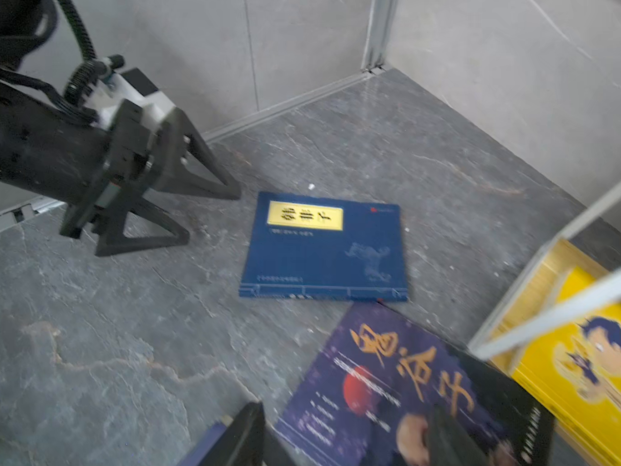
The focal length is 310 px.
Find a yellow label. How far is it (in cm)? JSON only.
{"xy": [305, 216], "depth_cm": 38.5}
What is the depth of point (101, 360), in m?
0.287
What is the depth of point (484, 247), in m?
0.411
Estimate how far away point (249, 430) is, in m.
0.081
